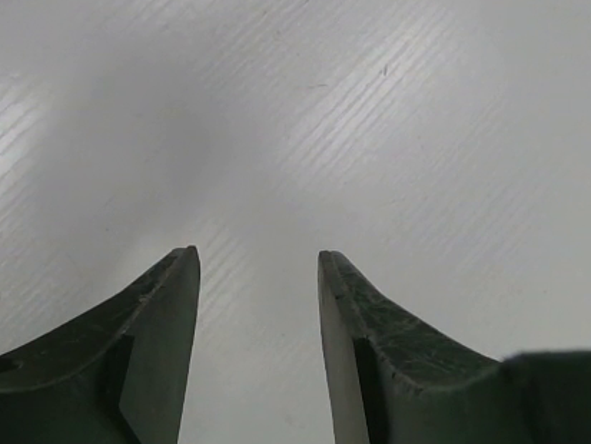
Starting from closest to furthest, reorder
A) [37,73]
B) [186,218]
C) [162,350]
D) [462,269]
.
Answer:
[162,350] < [37,73] < [186,218] < [462,269]

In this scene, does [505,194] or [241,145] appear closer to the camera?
[241,145]

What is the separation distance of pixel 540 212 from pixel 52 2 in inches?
9.20

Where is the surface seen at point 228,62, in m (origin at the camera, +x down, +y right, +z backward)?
(-0.060, -0.025, -0.208)

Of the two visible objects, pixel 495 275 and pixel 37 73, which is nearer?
pixel 37 73

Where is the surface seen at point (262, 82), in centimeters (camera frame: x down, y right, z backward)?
(-5.4, -1.3, -21.4)

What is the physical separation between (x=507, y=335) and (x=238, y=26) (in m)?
0.20

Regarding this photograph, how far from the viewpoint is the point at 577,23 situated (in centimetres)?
26.2

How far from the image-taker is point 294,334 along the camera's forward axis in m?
0.24

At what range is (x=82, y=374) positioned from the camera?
0.224ft

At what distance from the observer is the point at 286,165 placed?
225 millimetres

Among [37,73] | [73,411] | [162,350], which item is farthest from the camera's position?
[37,73]

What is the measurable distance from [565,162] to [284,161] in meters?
0.15

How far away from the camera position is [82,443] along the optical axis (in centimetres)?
6.3

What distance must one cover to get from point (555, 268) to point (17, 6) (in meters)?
0.27

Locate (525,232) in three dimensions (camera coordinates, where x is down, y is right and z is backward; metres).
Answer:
(0.005, 0.112, -0.276)

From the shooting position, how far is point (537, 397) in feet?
0.11

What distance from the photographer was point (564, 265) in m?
0.29

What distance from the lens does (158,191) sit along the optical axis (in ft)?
0.69

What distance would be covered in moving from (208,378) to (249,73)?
0.12 m

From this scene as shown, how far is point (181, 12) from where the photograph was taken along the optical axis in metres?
0.20

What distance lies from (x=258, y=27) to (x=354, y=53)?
0.136 feet
